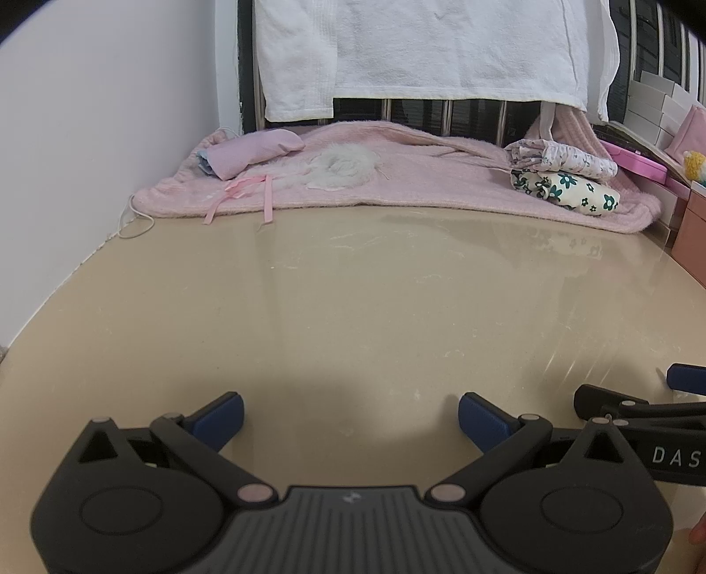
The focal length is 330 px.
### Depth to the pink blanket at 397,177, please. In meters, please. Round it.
0.42 meters

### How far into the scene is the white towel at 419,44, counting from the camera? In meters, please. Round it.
0.44 meters

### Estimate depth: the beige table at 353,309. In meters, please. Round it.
0.22 meters

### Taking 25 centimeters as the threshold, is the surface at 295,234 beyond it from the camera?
yes

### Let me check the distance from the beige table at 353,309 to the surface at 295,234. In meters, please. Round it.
0.14 meters

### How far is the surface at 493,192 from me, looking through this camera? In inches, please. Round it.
17 inches

